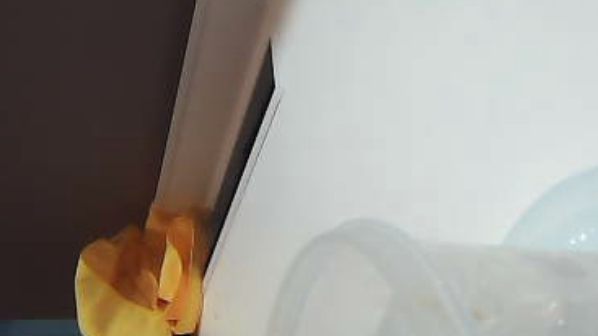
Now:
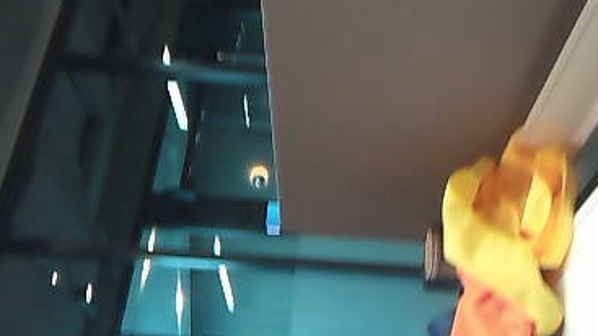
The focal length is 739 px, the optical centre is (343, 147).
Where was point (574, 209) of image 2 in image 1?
[202, 272]
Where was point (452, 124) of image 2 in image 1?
[88, 193]
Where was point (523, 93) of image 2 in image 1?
[155, 161]
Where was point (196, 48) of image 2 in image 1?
out of view
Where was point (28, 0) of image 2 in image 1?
out of view
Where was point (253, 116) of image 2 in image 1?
out of view
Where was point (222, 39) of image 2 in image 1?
out of view
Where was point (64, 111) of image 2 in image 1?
out of view
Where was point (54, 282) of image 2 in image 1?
out of view
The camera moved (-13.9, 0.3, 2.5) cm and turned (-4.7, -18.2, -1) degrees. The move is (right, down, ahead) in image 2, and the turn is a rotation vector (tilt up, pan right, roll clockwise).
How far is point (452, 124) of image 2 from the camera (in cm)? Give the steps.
In image 1: (88, 193)
Lens distortion: small
Corrected for the turn = (88, 193) rotated by (4.7, 18.2, 1) degrees = (332, 129)
Parallax in x = 332 − 452 = -120 px
Pixels from centre = 332 − 343 = -11 px
Depth = (focal length × move right − pixels from centre × move ahead) ÷ parallax = (739 × (-13.9) − (-11) × 2.5) ÷ (-120) = (-10272.1 − (-27.5)) ÷ (-120) = -10244.6 ÷ (-120) = 85.4 cm
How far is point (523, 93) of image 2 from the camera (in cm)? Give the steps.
In image 1: (155, 161)
Lens distortion: small
Corrected for the turn = (155, 161) rotated by (4.7, 18.2, 1) degrees = (394, 99)
Parallax in x = 394 − 523 = -129 px
Pixels from centre = 394 − 343 = 51 px
Depth = (focal length × move right − pixels from centre × move ahead) ÷ parallax = (739 × (-13.9) − 51 × 2.5) ÷ (-129) = (-10272.1 − 127.5) ÷ (-129) = -10399.6 ÷ (-129) = 80.6 cm
